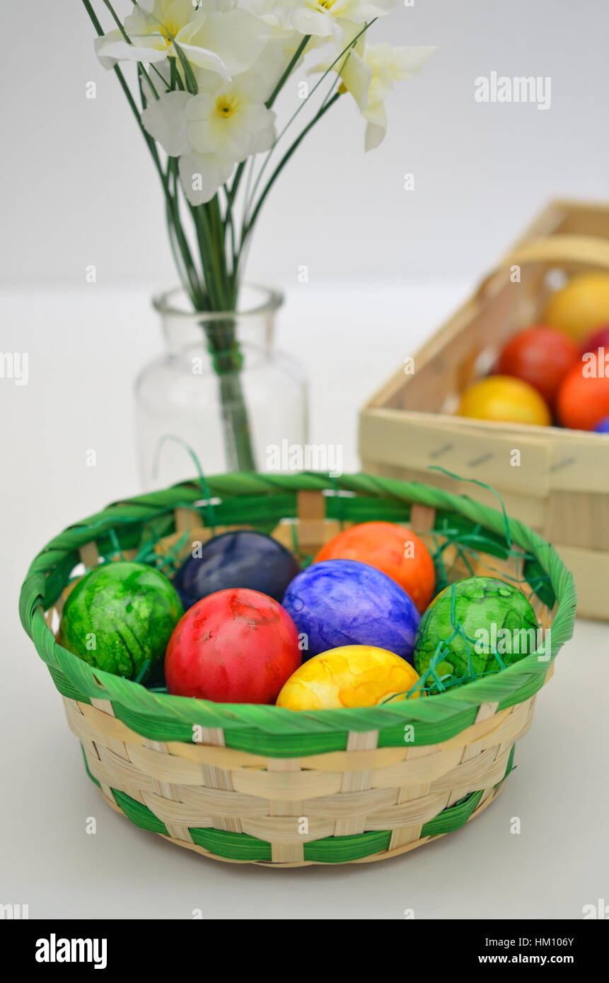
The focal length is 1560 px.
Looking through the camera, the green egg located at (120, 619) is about 616 millimetres away.
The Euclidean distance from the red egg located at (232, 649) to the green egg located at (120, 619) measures 54 millimetres.
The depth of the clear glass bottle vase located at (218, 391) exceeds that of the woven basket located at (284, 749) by 226 millimetres.
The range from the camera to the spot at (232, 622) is 594 millimetres.
